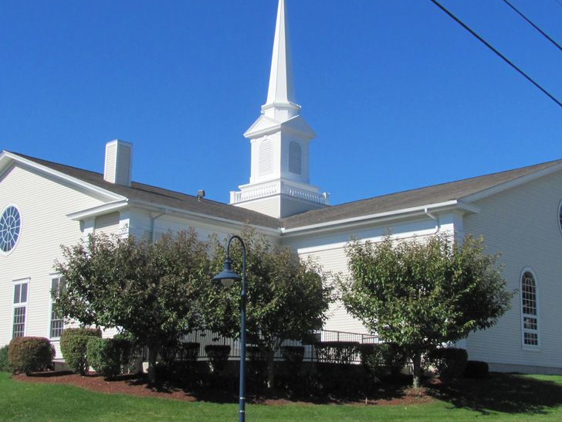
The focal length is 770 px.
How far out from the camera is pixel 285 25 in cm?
3709

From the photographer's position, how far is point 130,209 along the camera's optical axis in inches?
961

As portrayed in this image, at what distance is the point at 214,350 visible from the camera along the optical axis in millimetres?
21800

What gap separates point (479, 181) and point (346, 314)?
7.34m

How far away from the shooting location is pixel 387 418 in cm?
1791

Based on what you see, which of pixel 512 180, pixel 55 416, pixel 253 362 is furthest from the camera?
pixel 512 180

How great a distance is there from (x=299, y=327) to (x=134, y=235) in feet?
22.4

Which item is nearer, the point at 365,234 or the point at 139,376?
the point at 139,376

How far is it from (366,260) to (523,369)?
8.33 m

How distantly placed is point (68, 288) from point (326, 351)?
7568 millimetres

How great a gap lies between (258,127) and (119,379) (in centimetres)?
1638

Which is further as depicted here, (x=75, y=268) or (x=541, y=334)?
(x=541, y=334)

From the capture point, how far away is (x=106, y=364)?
70.4 feet

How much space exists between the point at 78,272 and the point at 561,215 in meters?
18.0

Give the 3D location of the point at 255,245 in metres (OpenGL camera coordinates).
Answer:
(-0.70, -0.97, -21.63)

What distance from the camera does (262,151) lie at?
3525 centimetres

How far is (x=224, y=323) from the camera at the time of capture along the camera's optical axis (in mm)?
20222

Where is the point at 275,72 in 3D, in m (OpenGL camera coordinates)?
(-0.24, 6.55, -36.22)

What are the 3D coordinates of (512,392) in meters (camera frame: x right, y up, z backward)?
(6.40, -4.99, -21.25)

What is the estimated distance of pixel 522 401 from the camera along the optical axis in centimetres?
2042

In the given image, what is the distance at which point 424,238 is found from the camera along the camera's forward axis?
967 inches

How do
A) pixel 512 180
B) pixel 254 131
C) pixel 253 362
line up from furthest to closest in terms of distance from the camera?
pixel 254 131
pixel 512 180
pixel 253 362
